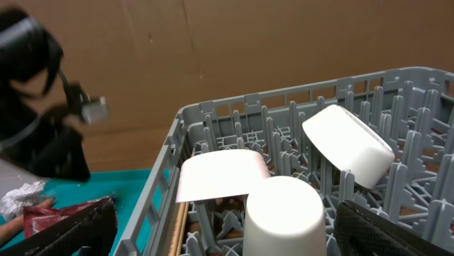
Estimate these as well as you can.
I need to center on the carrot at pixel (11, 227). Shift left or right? left
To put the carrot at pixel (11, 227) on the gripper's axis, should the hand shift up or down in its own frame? down
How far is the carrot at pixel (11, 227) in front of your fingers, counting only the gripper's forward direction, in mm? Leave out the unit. 184
